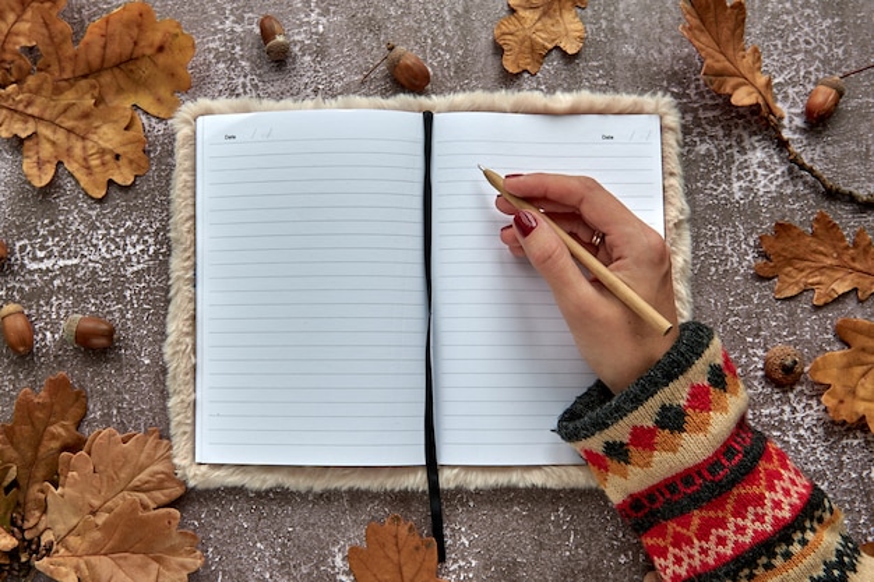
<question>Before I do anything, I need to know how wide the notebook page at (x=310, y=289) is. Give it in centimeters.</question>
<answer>13.3 cm</answer>
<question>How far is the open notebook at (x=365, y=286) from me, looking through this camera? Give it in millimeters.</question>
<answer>685 mm</answer>
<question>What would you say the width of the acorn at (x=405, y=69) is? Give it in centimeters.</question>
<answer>1.9 cm</answer>
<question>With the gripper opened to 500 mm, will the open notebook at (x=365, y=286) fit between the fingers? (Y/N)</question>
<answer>Y</answer>
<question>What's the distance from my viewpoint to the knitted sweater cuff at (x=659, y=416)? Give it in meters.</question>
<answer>0.630 m</answer>
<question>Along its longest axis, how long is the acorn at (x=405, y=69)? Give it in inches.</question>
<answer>1.2 in</answer>
